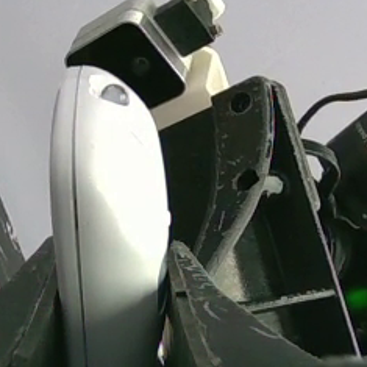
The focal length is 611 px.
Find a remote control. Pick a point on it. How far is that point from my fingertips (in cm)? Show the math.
Where the fingertips would meet: pixel (114, 255), depth: about 14.9 cm
Remote control: pixel (108, 248), depth: about 9.9 cm
Ahead = object depth - fingertip depth = 9.9 - 14.9 = -5.0 cm
Right of the fingertips: about 0.0 cm
Down from the fingertips: about -0.7 cm
Straight-line distance = sqrt(ahead^2 + right^2 + down^2) = sqrt((-5.0)^2 + 0.0^2 + (-0.7)^2) = 5.0 cm
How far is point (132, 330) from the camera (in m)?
0.103
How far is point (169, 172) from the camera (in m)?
0.242
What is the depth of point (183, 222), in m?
0.234
